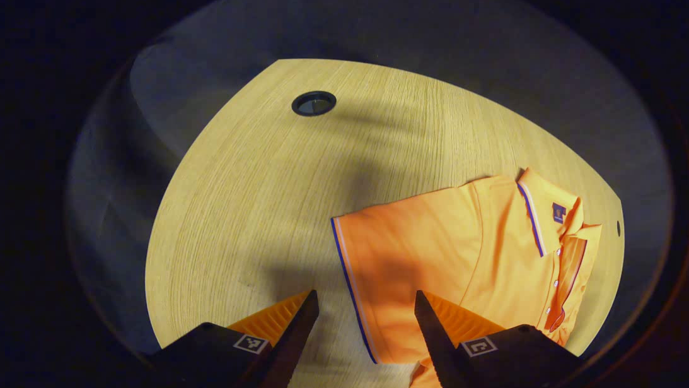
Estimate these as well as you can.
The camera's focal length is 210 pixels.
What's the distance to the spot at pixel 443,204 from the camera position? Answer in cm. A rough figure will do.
Approximately 16 centimetres.
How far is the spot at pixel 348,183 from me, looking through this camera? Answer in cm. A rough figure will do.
About 17 centimetres.
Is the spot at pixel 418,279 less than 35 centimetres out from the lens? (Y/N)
Y.
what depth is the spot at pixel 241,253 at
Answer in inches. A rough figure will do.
It's roughly 6 inches from the lens.
